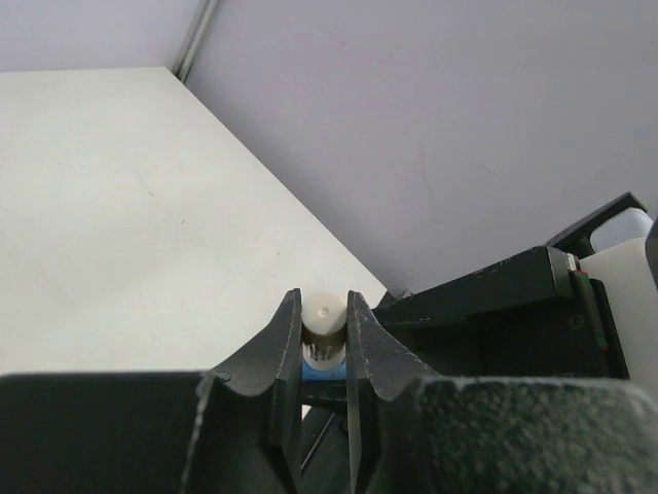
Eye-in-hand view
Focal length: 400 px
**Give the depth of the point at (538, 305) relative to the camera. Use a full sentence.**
Looking through the camera, the point at (538, 305) is about 156 millimetres away.

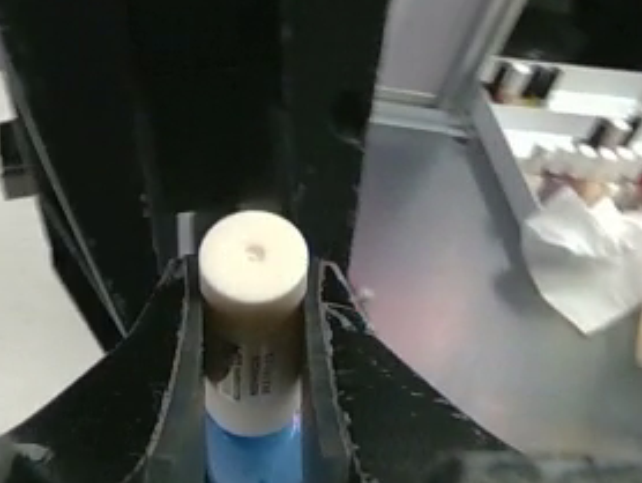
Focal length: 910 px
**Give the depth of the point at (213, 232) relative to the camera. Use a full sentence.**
Looking through the camera, the point at (213, 232) is about 133 millimetres away.

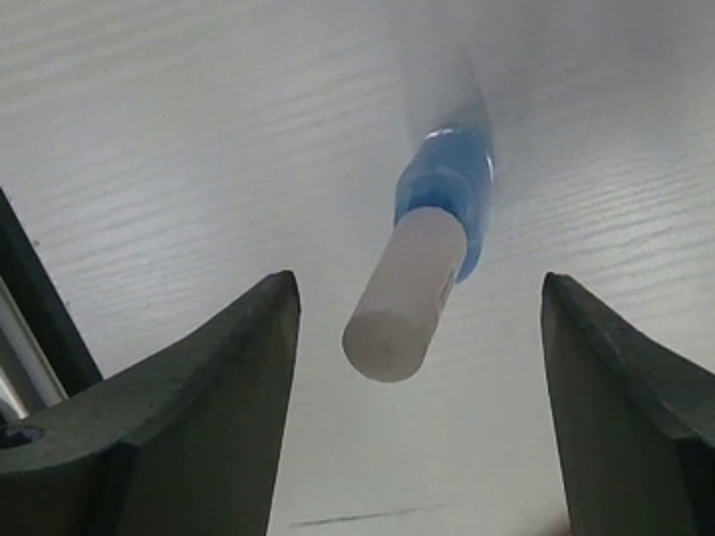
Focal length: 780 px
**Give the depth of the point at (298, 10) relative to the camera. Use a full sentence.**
Looking through the camera, the point at (298, 10) is about 203 millimetres away.

